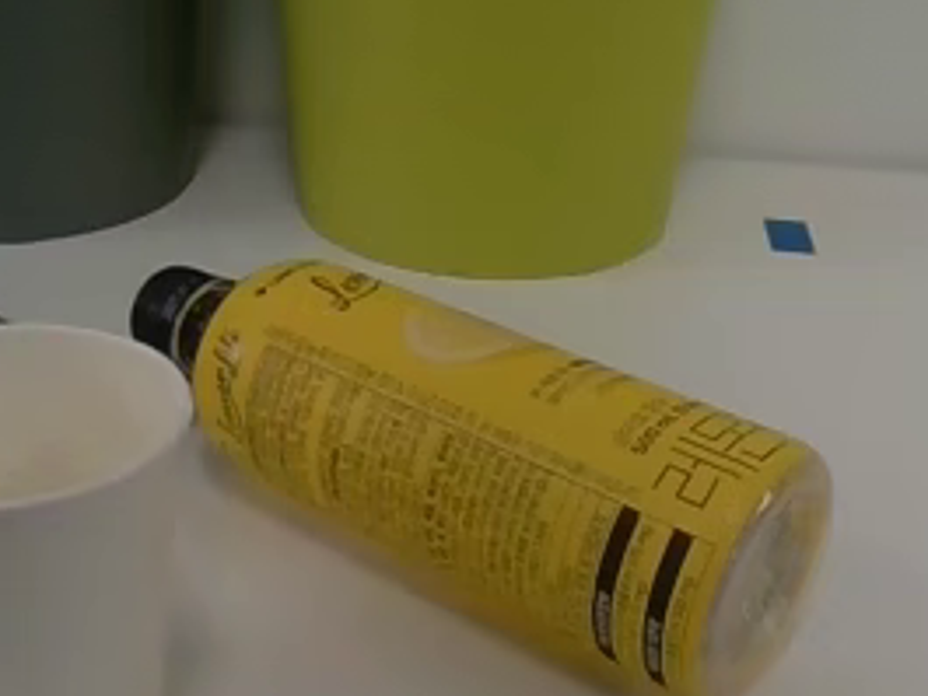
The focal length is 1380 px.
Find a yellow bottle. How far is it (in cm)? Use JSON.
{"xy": [653, 547], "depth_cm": 28.9}
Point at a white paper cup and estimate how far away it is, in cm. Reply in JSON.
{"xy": [5, 547], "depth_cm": 23.4}
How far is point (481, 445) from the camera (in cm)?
31.6
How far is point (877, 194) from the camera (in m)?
0.653
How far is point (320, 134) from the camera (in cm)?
53.4
